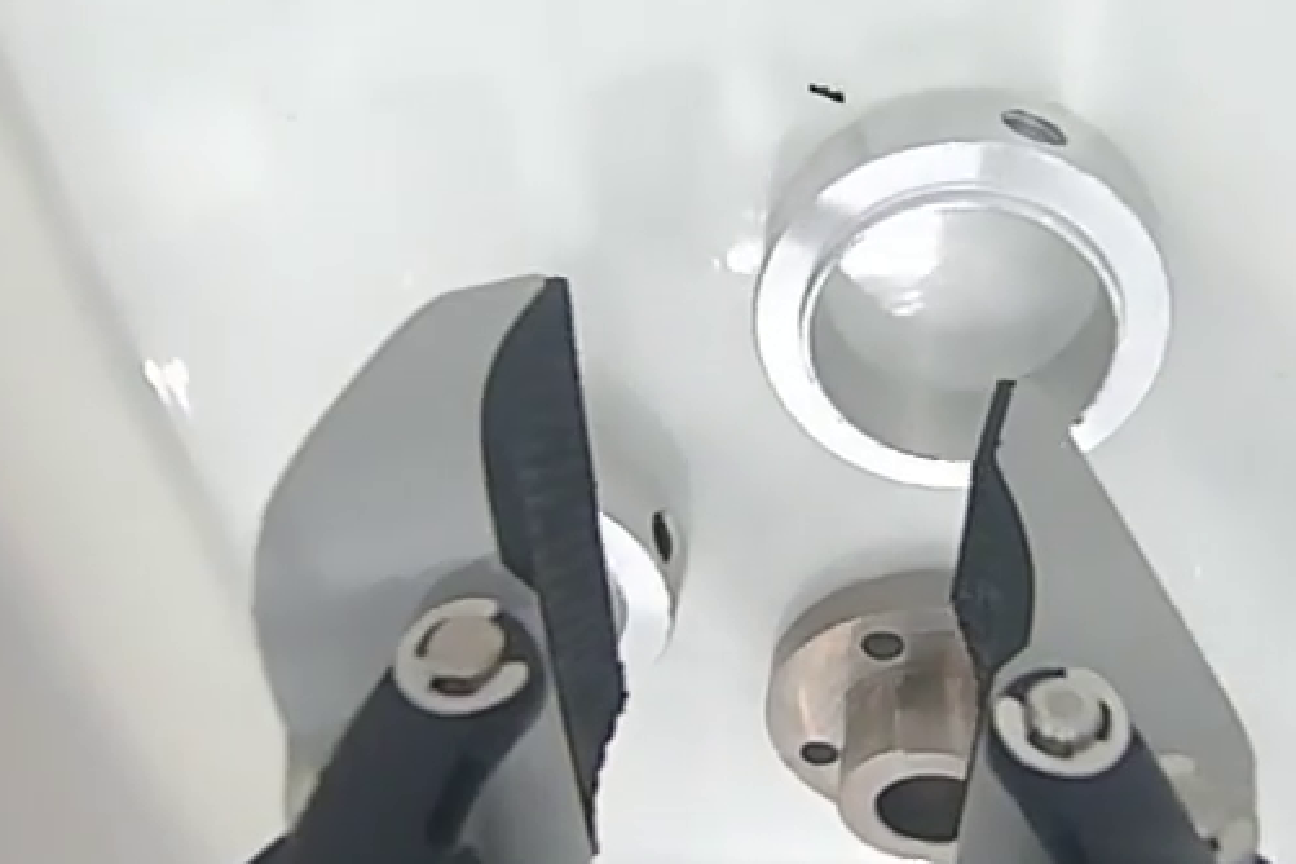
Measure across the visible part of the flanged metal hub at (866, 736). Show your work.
True span ≈ 4.1 cm
Opposite edges: (858, 836), (881, 576)
Apparent span = √((881 - 858)² + (836 - 576)²) = 261 px
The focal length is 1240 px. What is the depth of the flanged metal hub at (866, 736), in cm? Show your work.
Distance = focal length × true span / apparent span = 1240 × 4.1 / 261 = 19.5 cm
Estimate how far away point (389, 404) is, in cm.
10.1
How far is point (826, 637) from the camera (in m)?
0.193
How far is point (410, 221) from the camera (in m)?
0.164
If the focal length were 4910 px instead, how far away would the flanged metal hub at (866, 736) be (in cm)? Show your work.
Distance = focal length × true span / apparent span = 4910 × 4.1 / 261 = 77.1 cm
